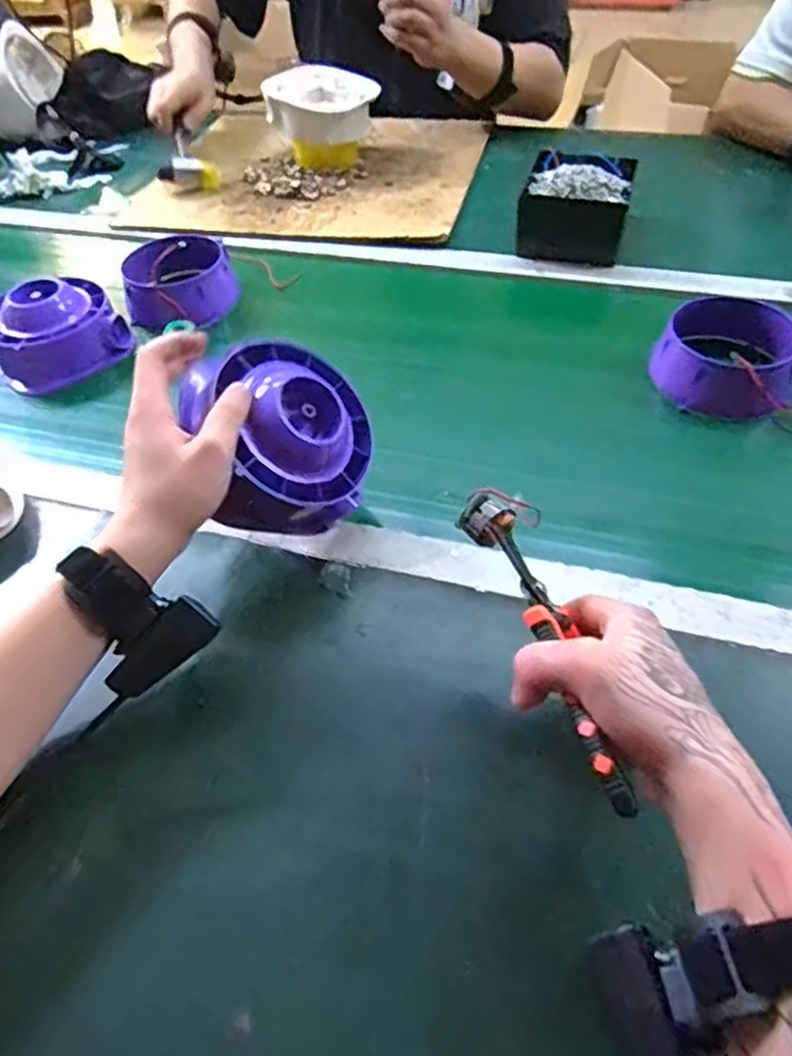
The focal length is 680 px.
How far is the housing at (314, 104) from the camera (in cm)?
95.1
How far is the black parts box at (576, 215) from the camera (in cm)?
79.2
